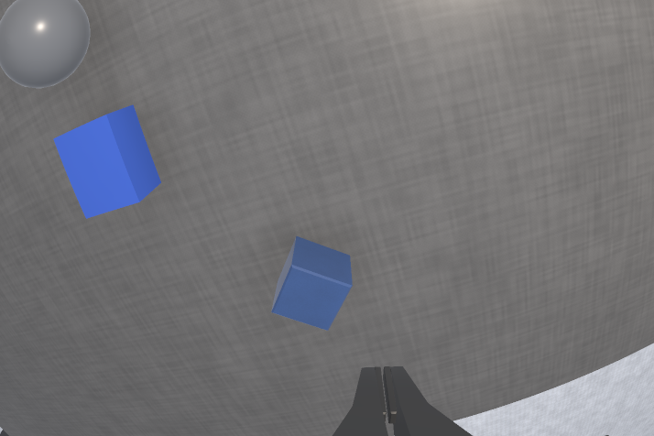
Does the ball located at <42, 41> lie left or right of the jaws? left
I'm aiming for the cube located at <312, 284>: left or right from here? left
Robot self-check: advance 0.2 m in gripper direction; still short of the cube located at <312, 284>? no
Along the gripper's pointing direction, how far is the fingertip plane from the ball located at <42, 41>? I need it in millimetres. approximately 89 mm
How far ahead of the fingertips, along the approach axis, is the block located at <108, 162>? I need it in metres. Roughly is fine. approximately 0.11 m
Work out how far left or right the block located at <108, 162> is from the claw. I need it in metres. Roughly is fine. left by 0.16 m
